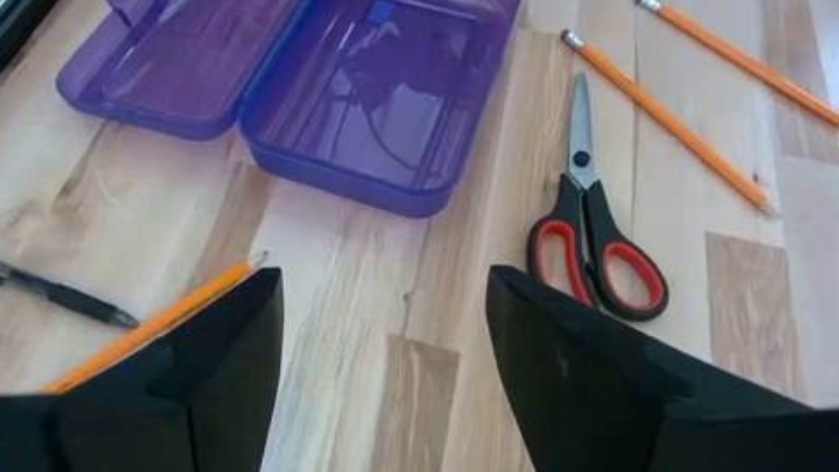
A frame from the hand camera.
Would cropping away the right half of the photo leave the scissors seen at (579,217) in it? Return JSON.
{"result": "no"}
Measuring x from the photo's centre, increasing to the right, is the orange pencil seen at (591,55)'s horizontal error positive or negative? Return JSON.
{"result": "positive"}
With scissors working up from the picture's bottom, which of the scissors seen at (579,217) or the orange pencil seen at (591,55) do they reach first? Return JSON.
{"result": "the scissors"}
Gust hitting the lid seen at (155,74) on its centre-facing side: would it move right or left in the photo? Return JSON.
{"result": "left"}
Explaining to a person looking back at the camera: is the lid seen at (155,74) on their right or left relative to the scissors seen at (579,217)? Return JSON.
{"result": "right"}
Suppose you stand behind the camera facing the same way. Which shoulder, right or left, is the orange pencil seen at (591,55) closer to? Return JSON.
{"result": "right"}
